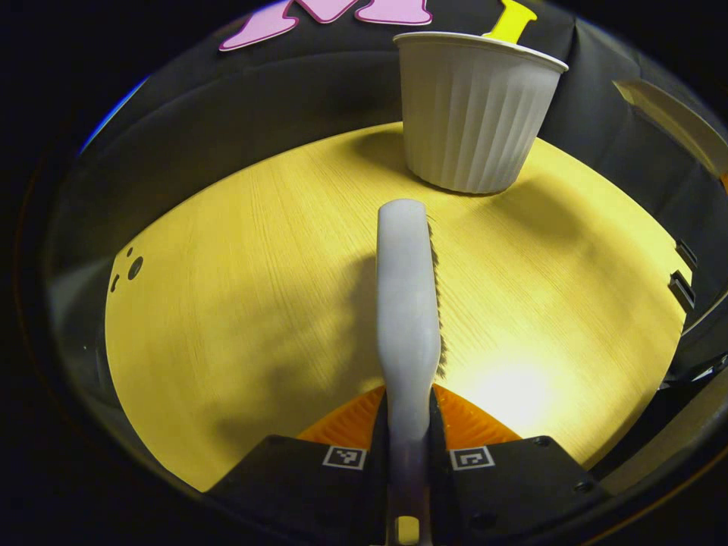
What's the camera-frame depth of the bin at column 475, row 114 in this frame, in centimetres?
Approximately 16.0 cm.

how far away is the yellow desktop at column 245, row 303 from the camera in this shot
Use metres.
Approximately 0.212 m.

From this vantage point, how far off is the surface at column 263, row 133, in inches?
Approximately 12.0 in.

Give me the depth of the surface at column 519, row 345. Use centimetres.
Approximately 16.4 cm.

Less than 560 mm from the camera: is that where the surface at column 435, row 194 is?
Yes.

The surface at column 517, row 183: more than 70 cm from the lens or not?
No.

